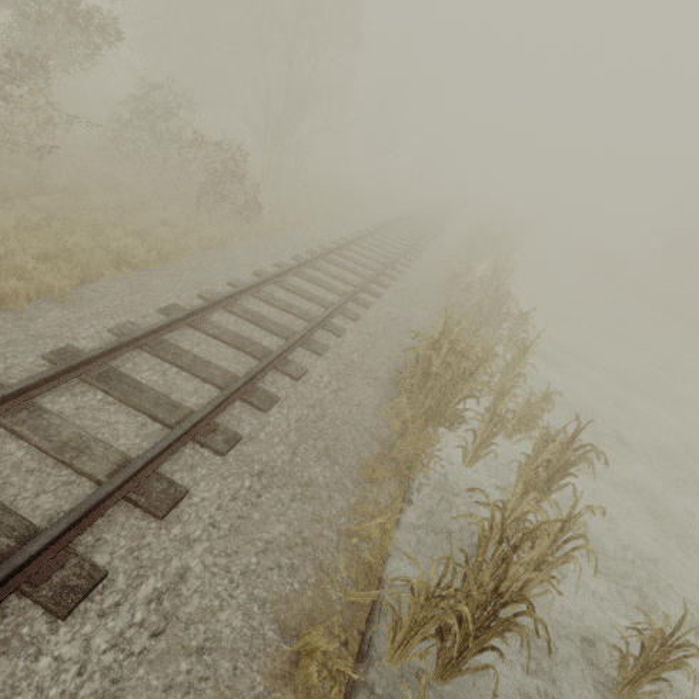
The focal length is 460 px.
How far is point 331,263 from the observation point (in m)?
12.3

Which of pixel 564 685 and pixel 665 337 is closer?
pixel 564 685

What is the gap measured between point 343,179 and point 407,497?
26786 millimetres

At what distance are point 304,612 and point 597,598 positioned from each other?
4471 millimetres

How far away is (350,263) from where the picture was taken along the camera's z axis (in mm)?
13024

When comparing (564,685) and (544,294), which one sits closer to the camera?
(564,685)

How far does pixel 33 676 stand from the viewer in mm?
2999

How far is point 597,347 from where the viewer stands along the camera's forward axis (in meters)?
18.1

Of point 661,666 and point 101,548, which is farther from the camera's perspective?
point 661,666

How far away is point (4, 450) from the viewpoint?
166 inches

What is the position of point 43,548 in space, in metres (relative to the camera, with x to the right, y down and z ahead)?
(-2.22, 1.42, 3.45)

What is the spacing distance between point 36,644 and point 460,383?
20.9 ft

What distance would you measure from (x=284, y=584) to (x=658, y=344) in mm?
24141

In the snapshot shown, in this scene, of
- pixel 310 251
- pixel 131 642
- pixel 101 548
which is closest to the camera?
pixel 131 642

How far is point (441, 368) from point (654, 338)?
68.3ft

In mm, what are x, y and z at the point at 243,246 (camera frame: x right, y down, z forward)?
(-2754, -2722, 11656)

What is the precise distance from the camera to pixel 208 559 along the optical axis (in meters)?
4.17

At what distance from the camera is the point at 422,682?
308 centimetres

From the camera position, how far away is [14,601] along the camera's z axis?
3.30 metres

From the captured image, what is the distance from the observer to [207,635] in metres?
3.68

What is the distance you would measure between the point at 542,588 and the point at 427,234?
56.2 feet

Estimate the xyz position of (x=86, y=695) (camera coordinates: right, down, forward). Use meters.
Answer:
(-1.67, 2.17, 3.08)

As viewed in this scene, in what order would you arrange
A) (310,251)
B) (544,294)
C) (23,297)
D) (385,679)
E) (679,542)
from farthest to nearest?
(544,294), (310,251), (679,542), (23,297), (385,679)
